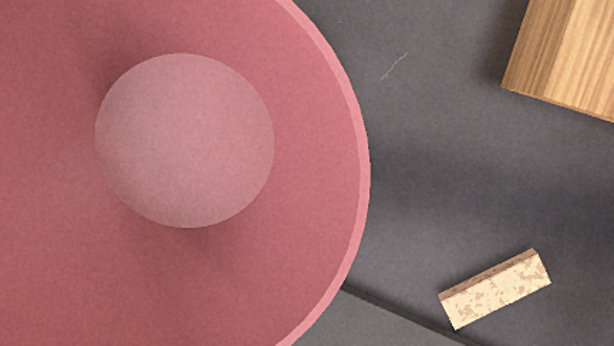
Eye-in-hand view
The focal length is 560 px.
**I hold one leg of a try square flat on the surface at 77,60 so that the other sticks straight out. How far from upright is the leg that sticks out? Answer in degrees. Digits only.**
56

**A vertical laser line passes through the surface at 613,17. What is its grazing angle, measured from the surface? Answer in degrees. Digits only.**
90

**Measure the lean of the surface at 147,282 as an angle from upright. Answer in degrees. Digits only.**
31

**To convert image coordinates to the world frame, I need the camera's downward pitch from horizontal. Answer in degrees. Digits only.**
77

